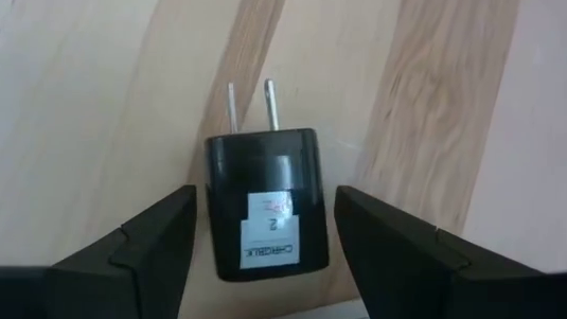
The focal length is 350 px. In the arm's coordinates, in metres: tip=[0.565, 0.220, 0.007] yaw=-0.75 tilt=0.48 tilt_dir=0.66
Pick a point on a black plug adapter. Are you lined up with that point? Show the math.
Black plug adapter: pixel (267, 204)
Spot straight below the gripper: (267, 197)
Gap right in the image ≈ -0.004 m
Gap up in the image ≈ -0.001 m
Image right, in the arm's axes = (cos(yaw), sin(yaw)) = (cos(-0.75), sin(-0.75)) = (0.732, -0.682)
Image up, in the arm's axes = (-sin(yaw), cos(yaw)) = (0.682, 0.732)
Move = gap right × image right + gap up × image up = -0.004 × (0.732, -0.682) + (-0.001) × (0.682, 0.732) = (-0.004, 0.002) m
Target = tip + move = (0.565, 0.220) + (-0.004, 0.002) = (0.561, 0.222) m
Length of the move = √((-0.004)² + 0.002²) = 0.004 m
Lined up (within 0.02 m)? 0.004 < 0.02, so yes
